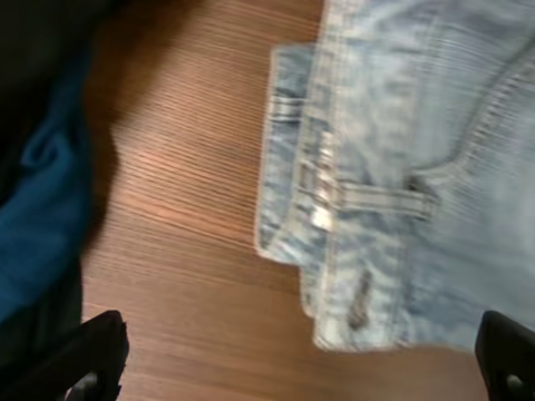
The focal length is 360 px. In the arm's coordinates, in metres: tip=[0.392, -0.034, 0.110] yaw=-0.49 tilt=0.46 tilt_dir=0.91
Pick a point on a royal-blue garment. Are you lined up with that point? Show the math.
Royal-blue garment: pixel (16, 256)
Going straight down, the gripper lands at: (286, 256)
Error right in the image: about -0.133 m
Error up in the image: about 0.005 m
Image right, in the arm's axes = (cos(yaw), sin(yaw)) = (cos(-0.49), sin(-0.49)) = (0.882, -0.471)
Image up, in the arm's axes = (-sin(yaw), cos(yaw)) = (0.471, 0.882)
Move = error right * image right + error up * image up = -0.133 * (0.882, -0.471) + 0.005 * (0.471, 0.882) = (-0.115, 0.067) m
Target = tip + move = (0.392, -0.034) + (-0.115, 0.067) = (0.277, 0.033) m
Distance to move = sqrt((-0.115)^2 + 0.067^2) = 0.133 m
Lined up (within 0.02 m)? 0.133 >= 0.02, so no
